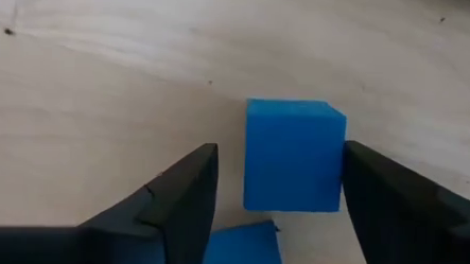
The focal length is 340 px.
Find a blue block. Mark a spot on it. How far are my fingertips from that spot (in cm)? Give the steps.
Where the fingertips would meet: pixel (281, 156), depth ≈ 10.9 cm
Blue block: pixel (295, 130), depth ≈ 10.1 cm
Forward = object depth - fingertip depth = 10.1 - 10.9 = -0.8 cm
Right of the fingertips ≈ 0.3 cm
Down from the fingertips ≈ -0.9 cm
Distance = √(forward² + right² + down²) = √((-0.8)² + 0.3² + (-0.9)²) = 1.2 cm
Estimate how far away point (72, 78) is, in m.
0.129
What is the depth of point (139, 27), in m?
0.126
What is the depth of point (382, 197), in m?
0.080
